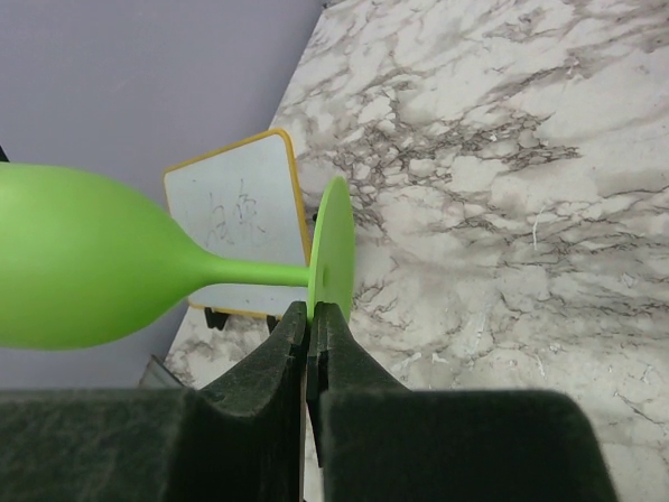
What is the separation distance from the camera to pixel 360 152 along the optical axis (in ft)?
1.895

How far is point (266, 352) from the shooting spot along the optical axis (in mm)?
98

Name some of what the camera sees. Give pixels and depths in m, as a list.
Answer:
- bowl [63, 277]: 0.153 m

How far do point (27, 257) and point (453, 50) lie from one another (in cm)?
51.4

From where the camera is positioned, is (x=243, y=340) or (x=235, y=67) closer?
(x=243, y=340)

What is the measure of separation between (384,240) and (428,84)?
0.206 meters

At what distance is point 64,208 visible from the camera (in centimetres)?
15.8

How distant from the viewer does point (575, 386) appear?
0.996ft

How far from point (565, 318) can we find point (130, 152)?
64.5 centimetres

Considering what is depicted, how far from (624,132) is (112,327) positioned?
386 millimetres

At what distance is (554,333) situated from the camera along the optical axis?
0.327m

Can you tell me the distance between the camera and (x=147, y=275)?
0.163 meters

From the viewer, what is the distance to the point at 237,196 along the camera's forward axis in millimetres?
530

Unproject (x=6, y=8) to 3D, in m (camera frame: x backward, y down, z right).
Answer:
(-0.574, -0.317, -0.429)

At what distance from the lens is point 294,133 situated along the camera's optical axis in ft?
2.365

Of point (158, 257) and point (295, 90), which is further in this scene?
point (295, 90)

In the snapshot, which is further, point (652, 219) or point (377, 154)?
point (377, 154)

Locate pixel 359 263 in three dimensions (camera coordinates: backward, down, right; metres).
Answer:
(-0.499, 0.015, 0.028)
